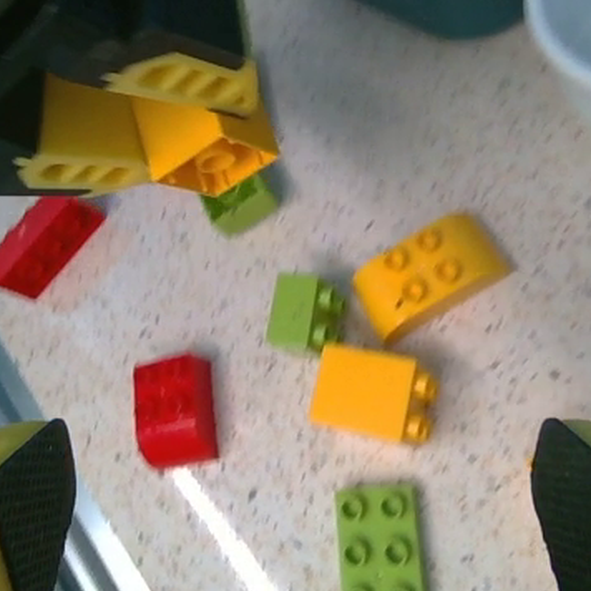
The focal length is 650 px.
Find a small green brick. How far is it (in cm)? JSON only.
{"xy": [307, 304], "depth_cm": 27.3}
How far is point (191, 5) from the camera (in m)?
0.17
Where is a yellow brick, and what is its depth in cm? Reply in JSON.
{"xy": [450, 259], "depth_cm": 26.7}
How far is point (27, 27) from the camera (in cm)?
14.5
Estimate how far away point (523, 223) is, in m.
0.28
